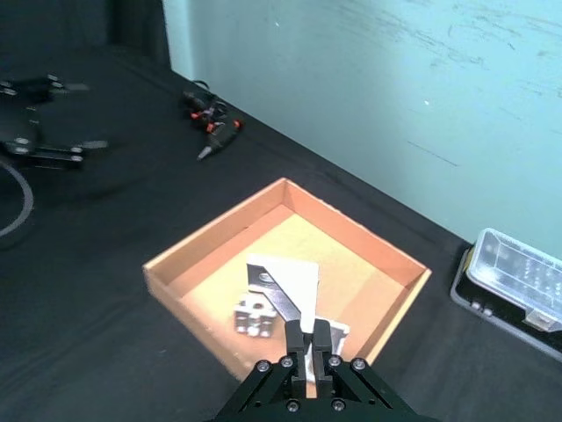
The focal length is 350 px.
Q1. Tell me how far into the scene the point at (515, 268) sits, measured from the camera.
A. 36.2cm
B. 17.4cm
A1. A. 36.2cm

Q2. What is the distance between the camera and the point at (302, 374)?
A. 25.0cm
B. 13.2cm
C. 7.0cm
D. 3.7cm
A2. B. 13.2cm

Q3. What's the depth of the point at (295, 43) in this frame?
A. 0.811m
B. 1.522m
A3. A. 0.811m

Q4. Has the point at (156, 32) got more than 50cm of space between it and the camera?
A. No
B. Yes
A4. B. Yes

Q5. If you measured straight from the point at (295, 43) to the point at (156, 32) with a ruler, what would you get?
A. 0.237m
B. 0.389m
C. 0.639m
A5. B. 0.389m

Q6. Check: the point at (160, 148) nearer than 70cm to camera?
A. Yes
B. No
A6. A. Yes

